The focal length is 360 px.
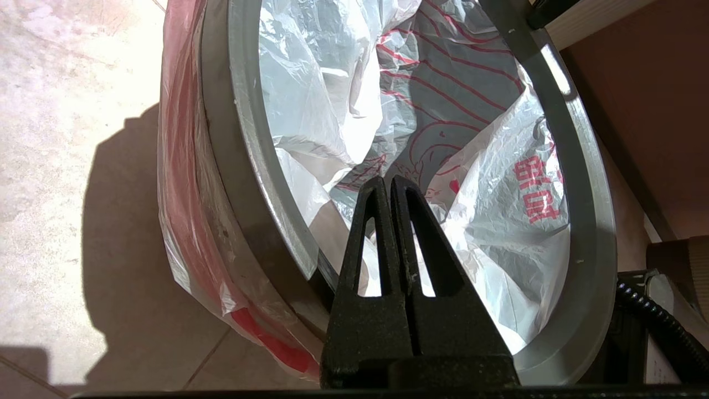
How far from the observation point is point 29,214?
0.915 feet

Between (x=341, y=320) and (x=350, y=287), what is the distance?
0.01m

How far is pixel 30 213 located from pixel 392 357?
1.086 ft

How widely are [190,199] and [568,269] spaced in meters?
0.21

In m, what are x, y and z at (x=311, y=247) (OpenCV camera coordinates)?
(-0.012, 0.013, 0.109)

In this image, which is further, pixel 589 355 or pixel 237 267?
pixel 589 355

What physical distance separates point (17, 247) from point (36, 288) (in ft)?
0.11

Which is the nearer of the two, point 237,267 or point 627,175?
point 237,267

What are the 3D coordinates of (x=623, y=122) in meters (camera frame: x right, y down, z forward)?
(0.754, -0.224, 0.982)

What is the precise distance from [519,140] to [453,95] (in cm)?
5.7

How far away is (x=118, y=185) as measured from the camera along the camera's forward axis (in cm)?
31.8

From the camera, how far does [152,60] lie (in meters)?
0.36

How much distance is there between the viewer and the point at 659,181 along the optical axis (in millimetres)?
1021

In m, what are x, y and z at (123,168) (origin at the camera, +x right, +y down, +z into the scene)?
(-0.203, -0.032, 0.323)

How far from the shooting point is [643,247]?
1.02 m

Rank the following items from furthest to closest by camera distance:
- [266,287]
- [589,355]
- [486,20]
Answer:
1. [486,20]
2. [589,355]
3. [266,287]

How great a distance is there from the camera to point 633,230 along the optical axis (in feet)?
3.31

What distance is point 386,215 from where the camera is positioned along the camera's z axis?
0.10 m

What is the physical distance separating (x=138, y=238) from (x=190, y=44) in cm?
25.0

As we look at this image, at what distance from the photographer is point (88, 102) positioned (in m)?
0.32

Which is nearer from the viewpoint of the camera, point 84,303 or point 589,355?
point 589,355

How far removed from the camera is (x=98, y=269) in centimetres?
29.7

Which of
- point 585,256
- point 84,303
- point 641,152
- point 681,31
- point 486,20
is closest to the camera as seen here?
point 585,256
